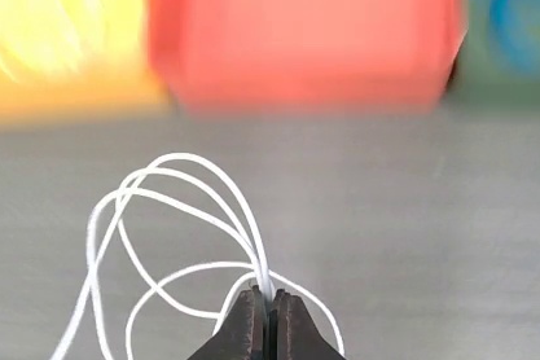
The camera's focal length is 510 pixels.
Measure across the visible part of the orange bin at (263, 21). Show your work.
Real size ≈ 18.8 cm
Edge pixels: (150, 22), (462, 22)
Size in pixels = 462 - 150 = 312 px
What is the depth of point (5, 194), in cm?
38.1
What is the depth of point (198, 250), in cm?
34.5
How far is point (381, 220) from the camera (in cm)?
32.8
